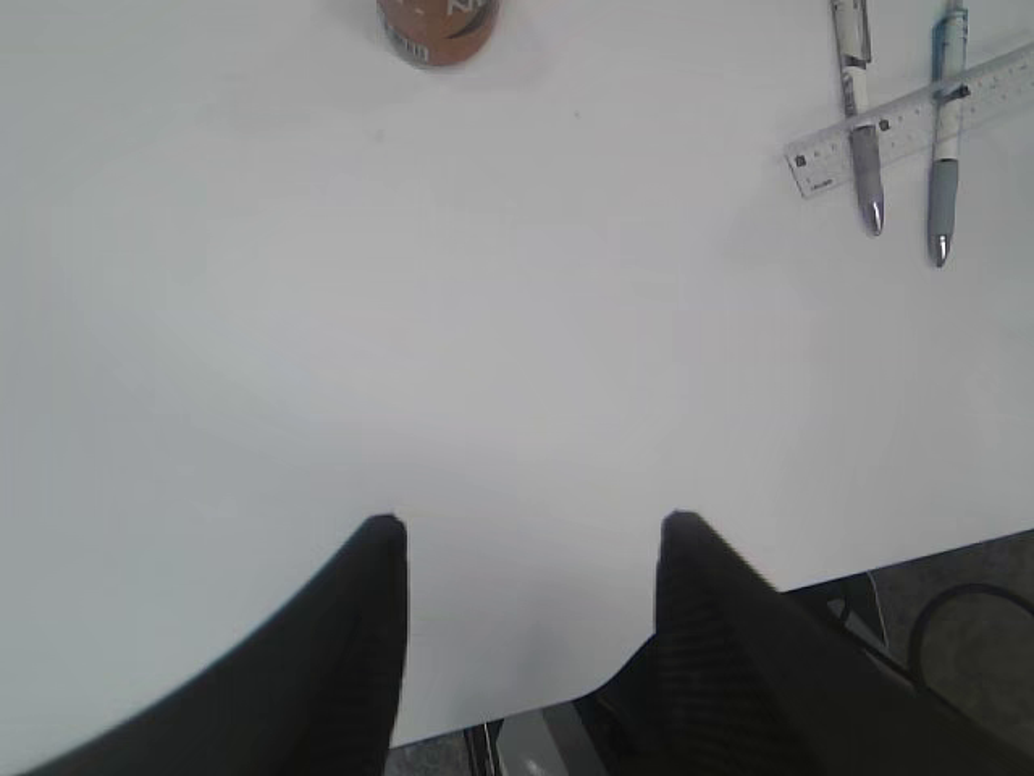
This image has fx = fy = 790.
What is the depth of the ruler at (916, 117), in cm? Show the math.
Real size ~ 3.0 cm
Endpoints: (907, 96), (929, 148)
Size in pixels = sqrt((929 - 907)**2 + (148 - 96)**2) = 56 px
Depth = focal length * real size / size in pixels = 790 * 3.0 / 56 = 42.3 cm
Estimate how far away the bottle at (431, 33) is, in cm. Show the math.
Real size ~ 4.7 cm
Endpoints: (388, 33), (490, 33)
Size in pixels = 490 - 388 = 102 px
Depth = focal length * real size / size in pixels = 790 * 4.7 / 102 = 36.4 cm
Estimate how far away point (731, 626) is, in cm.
8.6
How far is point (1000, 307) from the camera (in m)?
0.422
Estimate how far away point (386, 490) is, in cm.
37.9
